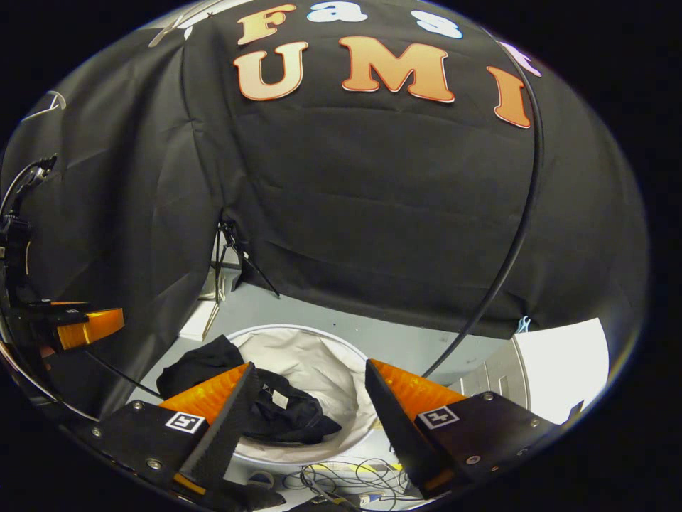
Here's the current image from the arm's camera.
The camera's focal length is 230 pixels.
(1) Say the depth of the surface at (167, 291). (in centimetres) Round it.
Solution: roughly 86cm
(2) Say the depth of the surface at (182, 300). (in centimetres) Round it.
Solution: roughly 95cm
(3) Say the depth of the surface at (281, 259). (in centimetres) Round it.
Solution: roughly 106cm
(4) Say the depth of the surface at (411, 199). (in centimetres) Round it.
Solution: roughly 73cm
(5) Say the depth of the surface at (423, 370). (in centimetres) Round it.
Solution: roughly 90cm
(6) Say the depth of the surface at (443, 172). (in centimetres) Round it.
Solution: roughly 65cm
